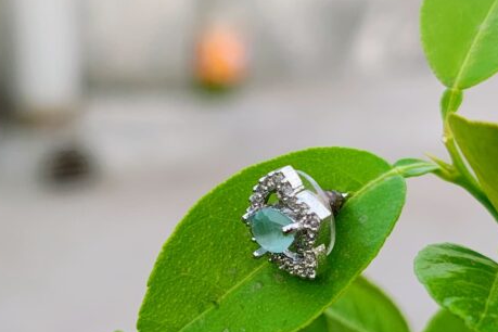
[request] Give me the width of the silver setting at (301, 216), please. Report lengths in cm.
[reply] 1.5 centimeters.
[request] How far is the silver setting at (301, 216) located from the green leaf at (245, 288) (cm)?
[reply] 1.6 centimeters.
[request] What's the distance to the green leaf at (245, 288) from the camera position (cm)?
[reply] 25.6 centimeters.
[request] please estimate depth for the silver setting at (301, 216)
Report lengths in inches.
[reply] 9.7 inches.
